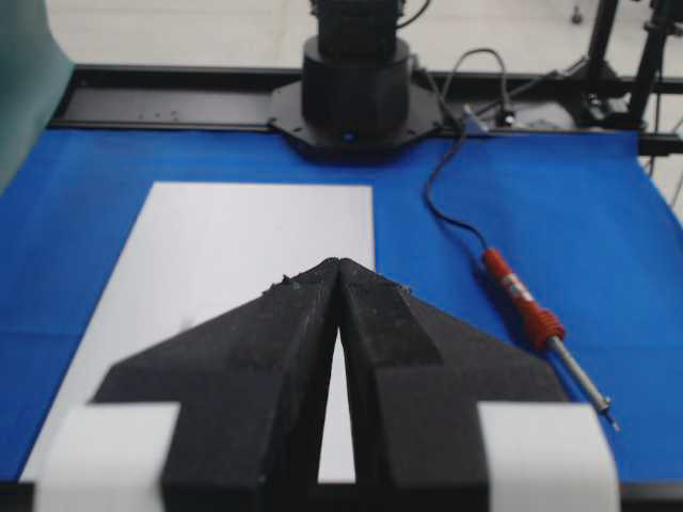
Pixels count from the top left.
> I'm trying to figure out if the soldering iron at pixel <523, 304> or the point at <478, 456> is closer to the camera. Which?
the point at <478, 456>
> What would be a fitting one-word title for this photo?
Workbench
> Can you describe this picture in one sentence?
A black gripper with white-padded jaws is held over a blue-covered table with a white rectangular sheet and a red-handled soldering iron on it, and a black robot base stands at the back.
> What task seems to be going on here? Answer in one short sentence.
A robot seems to be getting ready to handle the soldering iron on the table.
